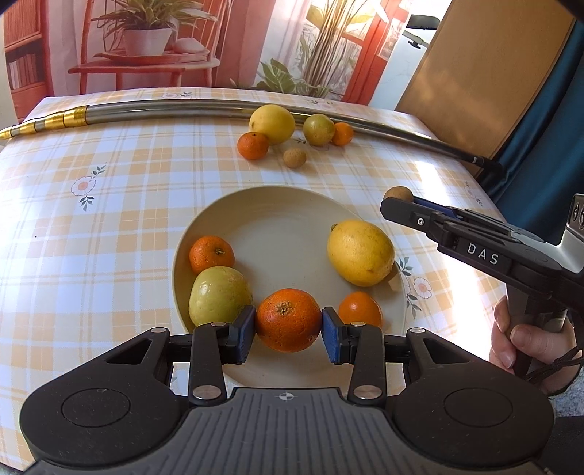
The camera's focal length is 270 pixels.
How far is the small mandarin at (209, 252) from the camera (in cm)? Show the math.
Real size ≈ 3.4 cm
Edges: (188, 257), (231, 248)
Size in pixels = √((231 - 188)² + (257 - 248)²) = 44 px
Depth = focal length · real size / size in pixels = 270 · 3.4 / 44 = 20.9 cm
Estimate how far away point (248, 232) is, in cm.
24.9
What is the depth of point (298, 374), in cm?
18.1
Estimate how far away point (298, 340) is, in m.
0.12
